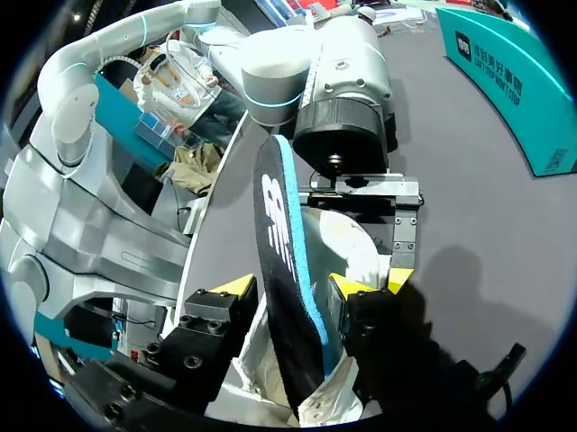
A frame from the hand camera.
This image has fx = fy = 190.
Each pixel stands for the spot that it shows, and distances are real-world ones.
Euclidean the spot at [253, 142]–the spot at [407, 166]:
13.9 inches
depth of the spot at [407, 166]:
8.1 inches
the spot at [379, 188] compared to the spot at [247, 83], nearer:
the spot at [379, 188]
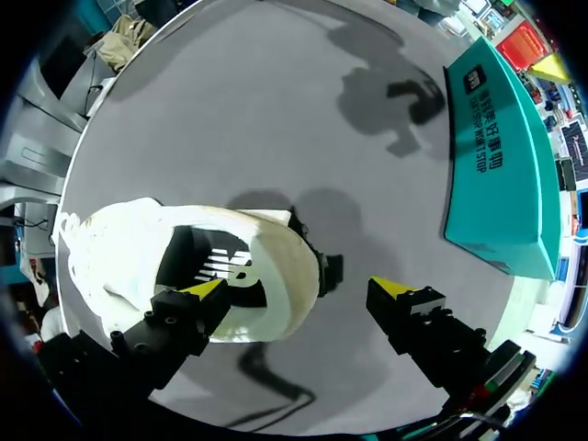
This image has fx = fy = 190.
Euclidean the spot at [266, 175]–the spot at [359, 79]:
7.3 inches
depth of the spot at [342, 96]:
8.0 inches
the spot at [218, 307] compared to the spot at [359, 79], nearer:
the spot at [218, 307]
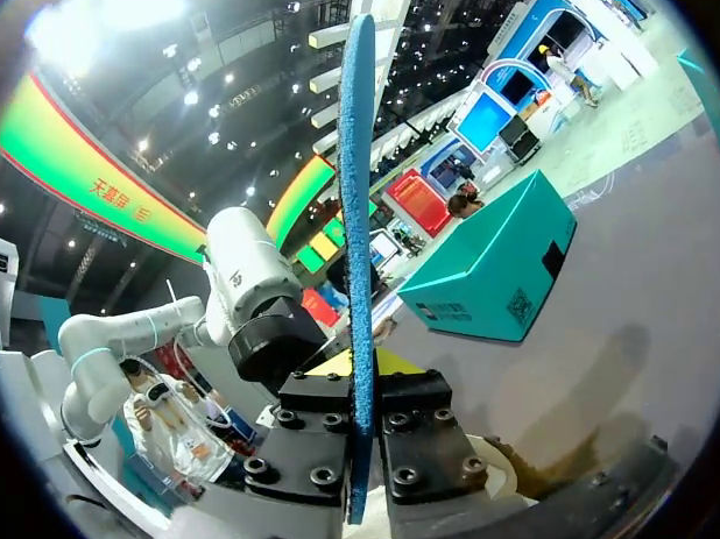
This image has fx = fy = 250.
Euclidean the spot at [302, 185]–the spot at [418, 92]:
219.6 inches
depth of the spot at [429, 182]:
296.4 inches
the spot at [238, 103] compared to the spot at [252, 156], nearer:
the spot at [238, 103]
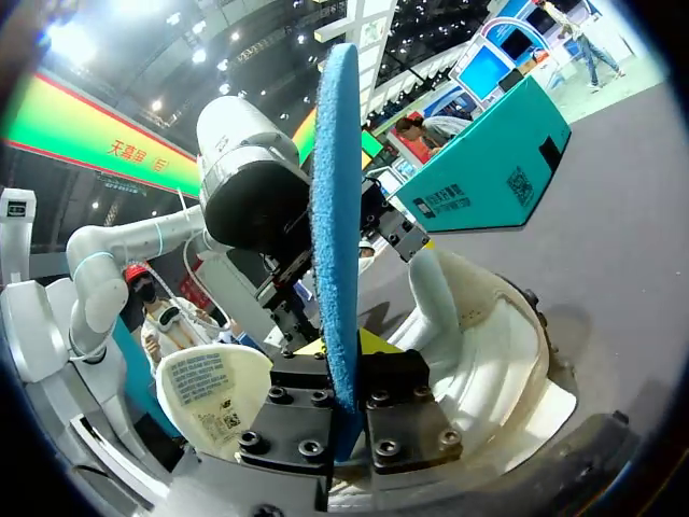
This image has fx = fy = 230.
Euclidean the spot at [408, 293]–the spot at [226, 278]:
211.5 inches
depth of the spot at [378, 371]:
2.9 inches
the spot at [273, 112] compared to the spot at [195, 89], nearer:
the spot at [195, 89]
